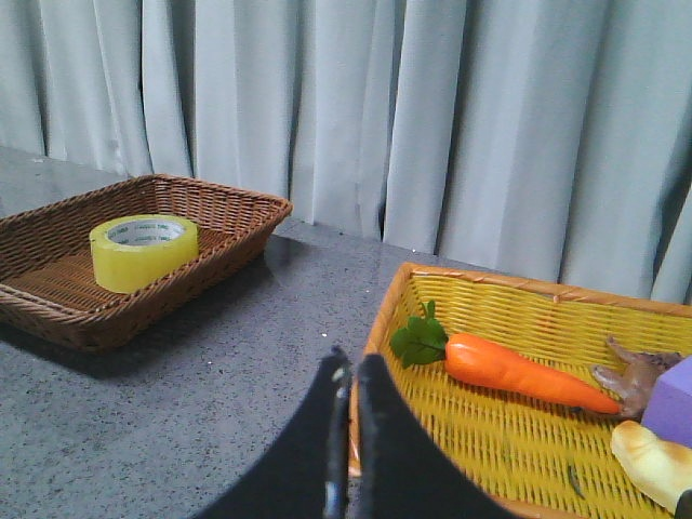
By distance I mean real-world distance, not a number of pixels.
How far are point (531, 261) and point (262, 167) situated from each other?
1.350ft

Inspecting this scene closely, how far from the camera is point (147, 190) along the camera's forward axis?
2.410 ft

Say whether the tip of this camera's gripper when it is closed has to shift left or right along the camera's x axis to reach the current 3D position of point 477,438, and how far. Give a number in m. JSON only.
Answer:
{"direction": "right", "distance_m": 0.096}

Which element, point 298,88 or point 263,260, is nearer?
point 263,260

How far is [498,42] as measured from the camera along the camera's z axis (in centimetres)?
61.8

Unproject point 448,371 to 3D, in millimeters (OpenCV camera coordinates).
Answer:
(85, 107, 462)

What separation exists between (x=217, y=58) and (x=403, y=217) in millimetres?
351

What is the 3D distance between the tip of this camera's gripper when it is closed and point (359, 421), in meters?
0.029

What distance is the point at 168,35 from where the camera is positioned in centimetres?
78.3

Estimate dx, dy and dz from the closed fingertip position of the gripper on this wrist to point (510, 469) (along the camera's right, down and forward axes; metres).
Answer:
(0.114, 0.126, 0.262)

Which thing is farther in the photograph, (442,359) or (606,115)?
(606,115)

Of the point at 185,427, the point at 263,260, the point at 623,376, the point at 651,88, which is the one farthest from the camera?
the point at 263,260

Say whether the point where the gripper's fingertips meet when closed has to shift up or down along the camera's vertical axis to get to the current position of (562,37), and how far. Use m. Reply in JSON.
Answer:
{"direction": "up", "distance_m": 0.260}

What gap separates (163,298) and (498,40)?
0.466 meters

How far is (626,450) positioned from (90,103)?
3.051 feet

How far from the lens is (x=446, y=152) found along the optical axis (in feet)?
2.253

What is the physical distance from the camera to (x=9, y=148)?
41.26 inches

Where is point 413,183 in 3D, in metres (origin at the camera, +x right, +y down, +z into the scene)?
(0.084, -0.087, 0.704)

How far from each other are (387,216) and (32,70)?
2.386ft

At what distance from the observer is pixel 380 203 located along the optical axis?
0.740 metres

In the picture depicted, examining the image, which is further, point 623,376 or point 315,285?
point 315,285

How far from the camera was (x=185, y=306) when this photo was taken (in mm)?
561

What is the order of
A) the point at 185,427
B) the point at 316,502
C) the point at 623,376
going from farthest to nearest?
1. the point at 623,376
2. the point at 185,427
3. the point at 316,502

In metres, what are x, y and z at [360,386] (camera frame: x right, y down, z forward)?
(0.002, 0.025, 0.096)

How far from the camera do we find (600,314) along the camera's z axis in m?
0.502

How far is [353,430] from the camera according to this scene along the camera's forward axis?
0.265 m

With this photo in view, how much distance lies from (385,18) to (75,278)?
0.463m
